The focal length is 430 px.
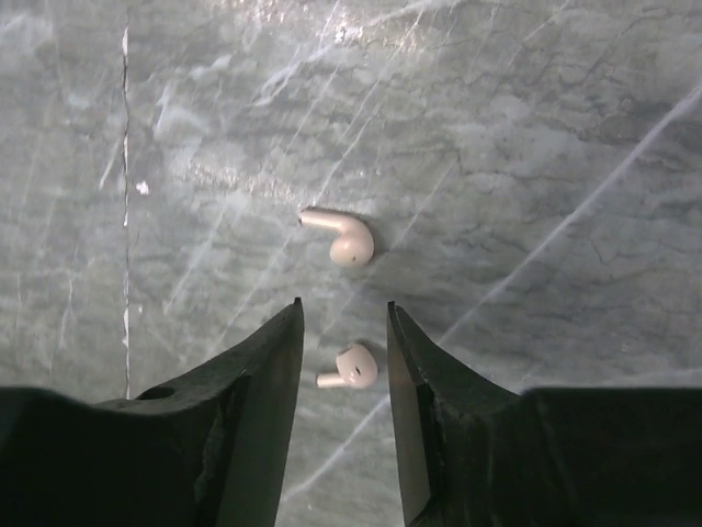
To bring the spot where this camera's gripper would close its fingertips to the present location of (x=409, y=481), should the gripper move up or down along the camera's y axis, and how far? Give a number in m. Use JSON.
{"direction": "down", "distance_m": 0.026}

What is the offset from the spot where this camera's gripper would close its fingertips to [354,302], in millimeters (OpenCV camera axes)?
(4, -2, 28)

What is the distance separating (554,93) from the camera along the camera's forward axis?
0.438ft

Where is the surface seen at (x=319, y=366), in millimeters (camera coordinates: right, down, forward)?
(-18, 47, 193)

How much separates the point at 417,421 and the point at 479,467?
0.025m

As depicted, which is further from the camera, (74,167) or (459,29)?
(74,167)

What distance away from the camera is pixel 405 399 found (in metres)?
0.093

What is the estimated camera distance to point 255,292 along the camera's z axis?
0.188 meters

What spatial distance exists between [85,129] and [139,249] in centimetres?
5.5

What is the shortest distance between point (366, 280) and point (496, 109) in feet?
0.255

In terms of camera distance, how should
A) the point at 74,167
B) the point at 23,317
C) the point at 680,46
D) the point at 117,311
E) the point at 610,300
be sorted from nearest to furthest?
the point at 680,46, the point at 610,300, the point at 74,167, the point at 117,311, the point at 23,317

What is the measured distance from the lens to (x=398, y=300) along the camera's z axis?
0.172 meters

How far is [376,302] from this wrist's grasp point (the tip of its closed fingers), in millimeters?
28

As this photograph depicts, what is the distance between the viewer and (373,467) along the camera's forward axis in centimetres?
20.6

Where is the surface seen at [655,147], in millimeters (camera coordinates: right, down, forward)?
(91, -35, 131)

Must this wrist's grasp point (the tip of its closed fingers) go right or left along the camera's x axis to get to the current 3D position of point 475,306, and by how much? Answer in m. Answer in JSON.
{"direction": "right", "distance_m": 0.050}

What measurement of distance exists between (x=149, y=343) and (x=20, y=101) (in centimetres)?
12.2

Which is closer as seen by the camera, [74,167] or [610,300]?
[610,300]

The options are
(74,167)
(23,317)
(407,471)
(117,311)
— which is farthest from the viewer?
(23,317)

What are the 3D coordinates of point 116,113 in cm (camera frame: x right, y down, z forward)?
(-9.9, -6.0, 17.5)

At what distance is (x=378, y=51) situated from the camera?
0.465 feet

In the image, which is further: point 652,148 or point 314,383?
point 314,383

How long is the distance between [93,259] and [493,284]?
0.183 metres

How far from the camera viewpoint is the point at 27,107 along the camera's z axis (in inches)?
7.28

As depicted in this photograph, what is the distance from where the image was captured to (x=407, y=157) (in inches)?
5.97

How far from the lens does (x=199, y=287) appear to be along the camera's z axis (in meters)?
0.195

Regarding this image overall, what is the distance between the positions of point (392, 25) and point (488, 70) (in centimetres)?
3.4
